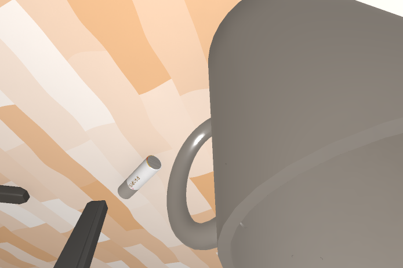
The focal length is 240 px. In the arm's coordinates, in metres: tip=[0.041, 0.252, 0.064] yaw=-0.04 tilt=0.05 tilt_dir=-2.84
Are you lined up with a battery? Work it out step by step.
Battery: at (139, 176)
Going straight down, the gripper lands at: (192, 124)
Error right in the picture ≈ -0.042 m
Error up in the picture ≈ -0.044 m
Picture right, in the arm's axes = (cos(yaw), sin(yaw)) = (cos(-0.04), sin(-0.04)) = (0.999, -0.040)
Picture up, in the arm's axes = (-sin(yaw), cos(yaw)) = (0.040, 0.999)
Move = error right × picture right + error up × picture up = -0.042 × (0.999, -0.040) + (-0.044) × (0.040, 0.999) = (-0.044, -0.042) m
Goal = tip + move = (0.041, 0.252) + (-0.044, -0.042) = (-0.003, 0.210) m
Distance to move = √((-0.044)² + (-0.042)²) = 0.061 m
Lined up (within 0.02 m)? 0.061 ≥ 0.02, so no
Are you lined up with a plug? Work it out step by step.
Plug: at (5, 193)
Going straight down, the gripper lands at: (192, 124)
Error right in the picture ≈ -0.173 m
Error up in the picture ≈ -0.078 m
Picture right, in the arm's axes = (cos(yaw), sin(yaw)) = (cos(-0.04), sin(-0.04)) = (0.999, -0.040)
Picture up, in the arm's axes = (-sin(yaw), cos(yaw)) = (0.040, 0.999)
Move = error right × picture right + error up × picture up = -0.173 × (0.999, -0.040) + (-0.078) × (0.040, 0.999) = (-0.176, -0.071) m
Goal = tip + move = (0.041, 0.252) + (-0.176, -0.071) = (-0.135, 0.181) m
Distance to move = √((-0.176)² + (-0.071)²) = 0.190 m
Lined up (within 0.02 m)? 0.190 ≥ 0.02, so no
